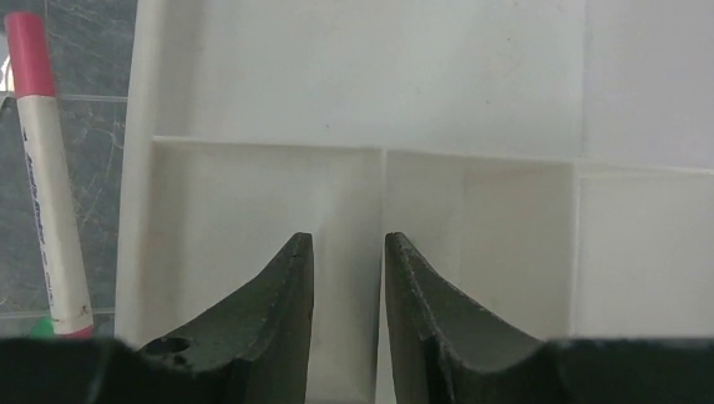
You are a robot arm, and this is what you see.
| farther from viewpoint pixel (694, 96) vs pixel (592, 254) | pixel (592, 254) |
| depth reading for pixel (323, 190) (cm) | 16.9 |
| viewer distance to pixel (151, 38) (cm) | 13.4 |
| camera range to pixel (520, 84) (cm) | 19.6 |
| sensor-to-pixel (659, 217) distance (cm) | 17.4 |
